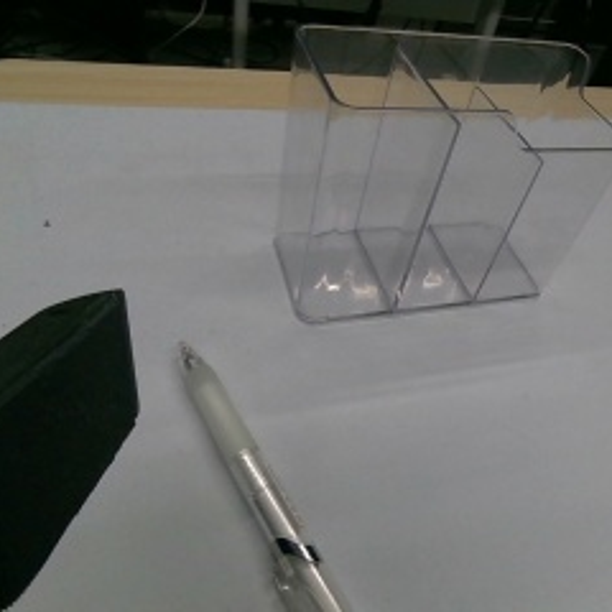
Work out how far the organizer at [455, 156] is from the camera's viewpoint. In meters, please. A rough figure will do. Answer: Approximately 0.20 meters
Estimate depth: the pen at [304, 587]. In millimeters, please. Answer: Approximately 167 millimeters
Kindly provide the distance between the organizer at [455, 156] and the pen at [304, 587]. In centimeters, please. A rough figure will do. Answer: Approximately 15 centimeters
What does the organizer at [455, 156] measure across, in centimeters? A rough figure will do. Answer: Approximately 13 centimeters
